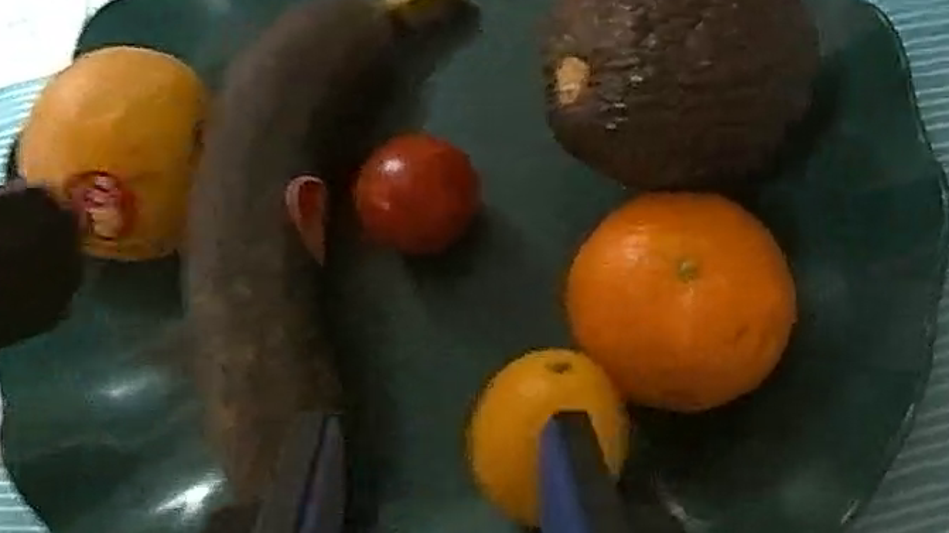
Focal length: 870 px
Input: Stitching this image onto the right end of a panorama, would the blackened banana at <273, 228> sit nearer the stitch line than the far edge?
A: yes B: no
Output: A
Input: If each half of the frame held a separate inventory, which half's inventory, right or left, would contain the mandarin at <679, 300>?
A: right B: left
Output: A
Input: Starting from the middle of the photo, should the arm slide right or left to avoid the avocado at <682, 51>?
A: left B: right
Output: A
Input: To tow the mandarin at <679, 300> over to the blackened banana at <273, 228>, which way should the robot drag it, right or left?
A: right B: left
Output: B
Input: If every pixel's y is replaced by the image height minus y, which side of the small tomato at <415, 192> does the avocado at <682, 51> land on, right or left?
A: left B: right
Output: B
